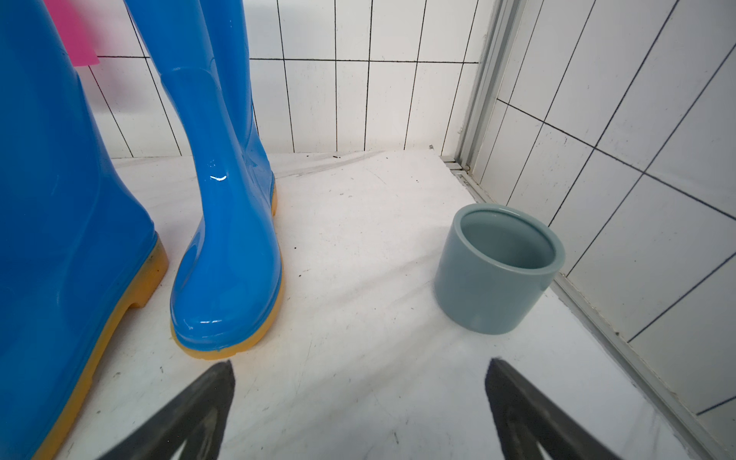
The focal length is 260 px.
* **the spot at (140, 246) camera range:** 22 centimetres
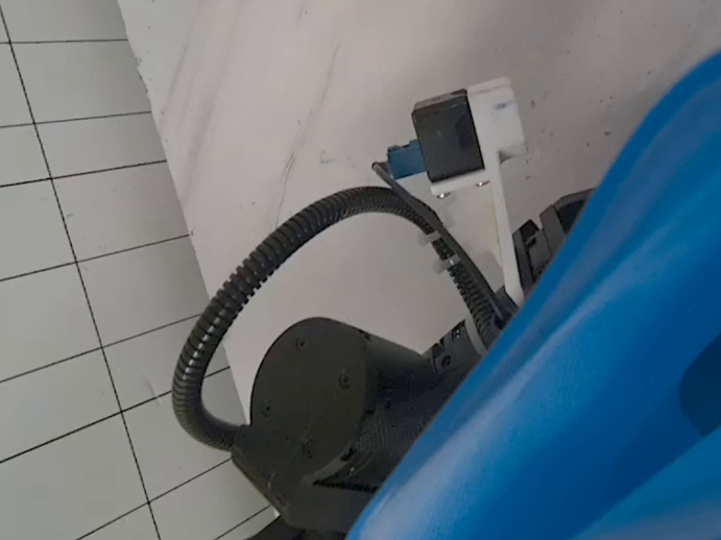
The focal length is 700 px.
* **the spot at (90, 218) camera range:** 74 centimetres
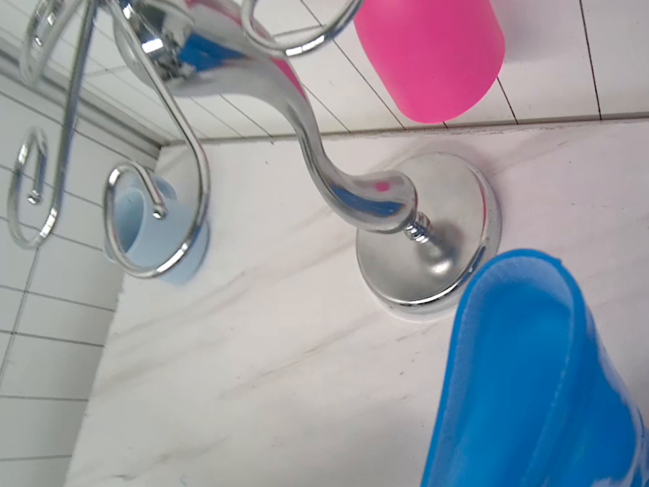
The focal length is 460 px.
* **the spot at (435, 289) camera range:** 40 centimetres
